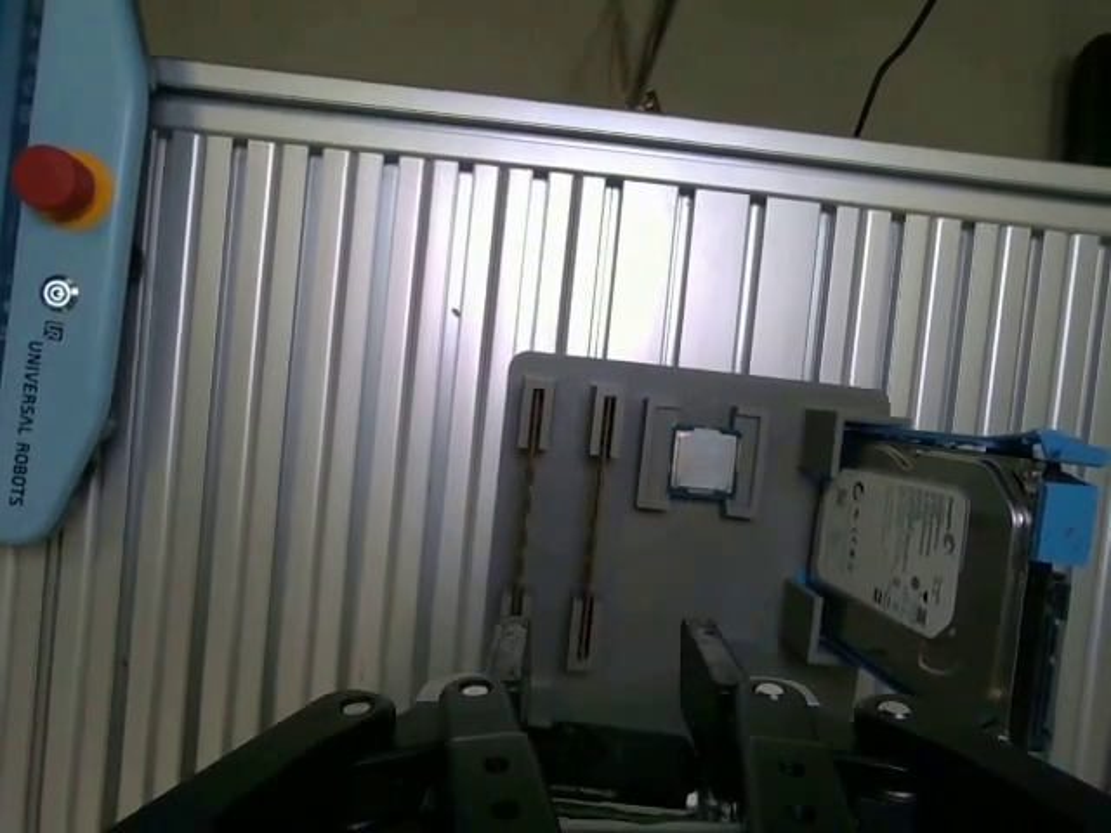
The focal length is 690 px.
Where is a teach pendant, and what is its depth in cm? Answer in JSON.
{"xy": [63, 297], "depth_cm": 32.0}
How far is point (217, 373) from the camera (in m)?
0.362
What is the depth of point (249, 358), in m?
0.362
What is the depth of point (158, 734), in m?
0.368
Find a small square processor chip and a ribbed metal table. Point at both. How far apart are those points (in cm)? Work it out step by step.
Small square processor chip: pixel (705, 459), depth ≈ 35.4 cm
Ribbed metal table: pixel (311, 434), depth ≈ 36.5 cm
Offset across the image ≈ 20.8 cm
Depth offset = 36.5 − 35.4 = 1.1 cm
Straight-line distance = √(offset across the image² + depth offset²) = √(20.8² + 1.1²) = 20.8 cm
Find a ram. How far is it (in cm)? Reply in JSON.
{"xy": [589, 531], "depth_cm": 36.5}
